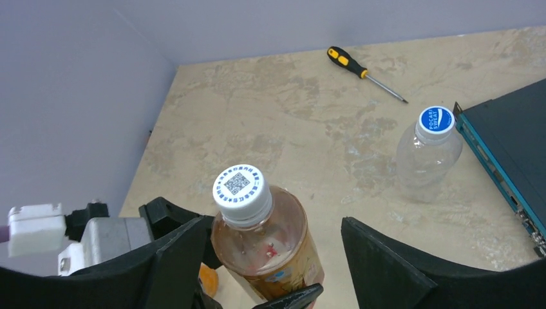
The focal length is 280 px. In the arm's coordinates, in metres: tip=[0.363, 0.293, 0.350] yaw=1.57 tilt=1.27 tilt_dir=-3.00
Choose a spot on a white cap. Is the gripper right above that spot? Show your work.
White cap: pixel (241, 193)
Spot straight below the gripper: (296, 239)
Error right in the image ≈ -0.011 m
Error up in the image ≈ 0.015 m
Image right, in the arm's axes = (cos(yaw), sin(yaw)) = (cos(1.57), sin(1.57)) = (0.001, 1.000)
Image up, in the arm's axes = (-sin(yaw), cos(yaw)) = (-1.000, 0.001)
Move = error right × image right + error up × image up = -0.011 × (0.001, 1.000) + 0.015 × (-1.000, 0.001) = (-0.015, -0.011) m
New position = tip + move = (0.363, 0.293) + (-0.015, -0.011) = (0.348, 0.282) m
Distance to move = √((-0.015)² + (-0.011)²) = 0.019 m
Lined up (within 0.02 m)? 0.019 < 0.02, so yes
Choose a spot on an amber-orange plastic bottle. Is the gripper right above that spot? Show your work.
Amber-orange plastic bottle: pixel (262, 241)
Spot straight below the gripper: (296, 239)
Error right in the image ≈ -0.018 m
Error up in the image ≈ -0.001 m
Image right, in the arm's axes = (cos(yaw), sin(yaw)) = (cos(1.57), sin(1.57)) = (0.001, 1.000)
Image up, in the arm's axes = (-sin(yaw), cos(yaw)) = (-1.000, 0.001)
Move = error right × image right + error up × image up = -0.018 × (0.001, 1.000) + (-0.001) × (-1.000, 0.001) = (0.001, -0.018) m
New position = tip + move = (0.363, 0.293) + (0.001, -0.018) = (0.364, 0.275) m
Distance to move = √(0.001² + (-0.018)²) = 0.018 m
Lined up (within 0.02 m)? 0.018 < 0.02, so yes
